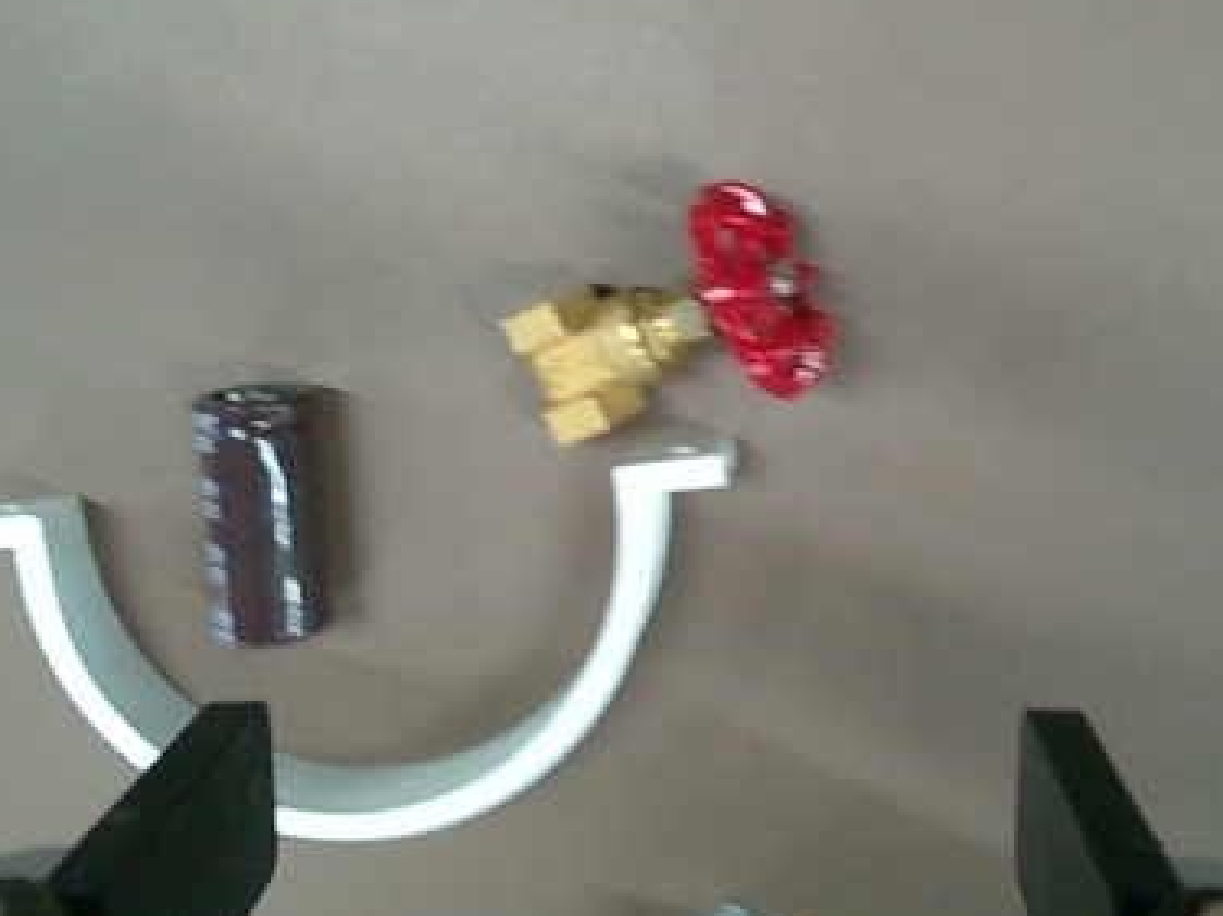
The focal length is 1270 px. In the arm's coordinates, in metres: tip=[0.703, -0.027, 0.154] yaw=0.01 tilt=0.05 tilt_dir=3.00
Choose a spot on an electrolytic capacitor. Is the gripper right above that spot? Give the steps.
Electrolytic capacitor: pixel (269, 516)
Spot straight below the gripper: (718, 491)
Gap right in the image ≈ -0.108 m
Gap up in the image ≈ -0.001 m
Image right, in the arm's axes = (cos(yaw), sin(yaw)) = (cos(0.01), sin(0.01)) = (1.000, 0.010)
Image up, in the arm's axes = (-sin(yaw), cos(yaw)) = (-0.010, 1.000)
Move = gap right × image right + gap up × image up = -0.108 × (1.000, 0.010) + (-0.001) × (-0.010, 1.000) = (-0.108, -0.002) m
New position = tip + move = (0.703, -0.027) + (-0.108, -0.002) = (0.595, -0.029) m
Distance to move = √((-0.108)² + (-0.002)²) = 0.108 m
Lined up (within 0.02 m)? 0.108 ≥ 0.02, so no
